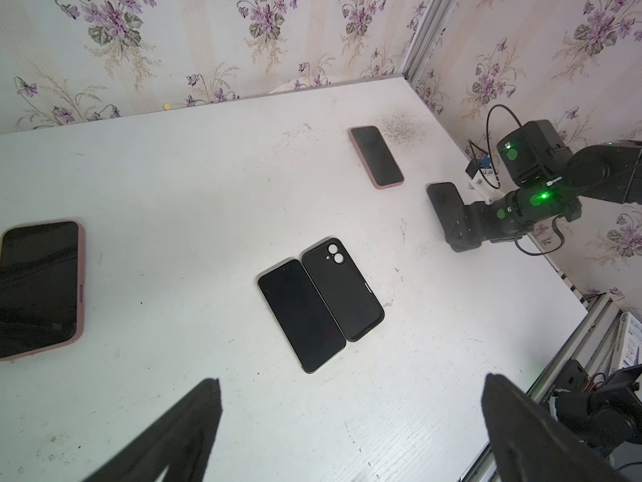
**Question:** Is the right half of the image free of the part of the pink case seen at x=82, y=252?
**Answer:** yes

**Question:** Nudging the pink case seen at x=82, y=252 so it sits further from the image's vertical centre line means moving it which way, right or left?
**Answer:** left

